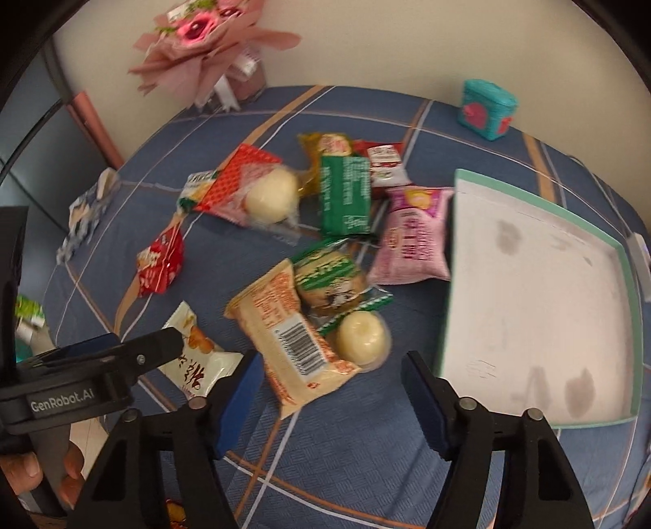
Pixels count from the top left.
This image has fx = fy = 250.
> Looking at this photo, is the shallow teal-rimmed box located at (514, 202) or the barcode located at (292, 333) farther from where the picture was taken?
The shallow teal-rimmed box
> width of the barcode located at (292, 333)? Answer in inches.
0.8 in
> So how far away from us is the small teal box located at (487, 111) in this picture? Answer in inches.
9.9 in
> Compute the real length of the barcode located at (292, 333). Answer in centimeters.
3.8 cm
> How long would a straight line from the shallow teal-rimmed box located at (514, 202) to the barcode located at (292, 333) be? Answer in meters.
0.272 m
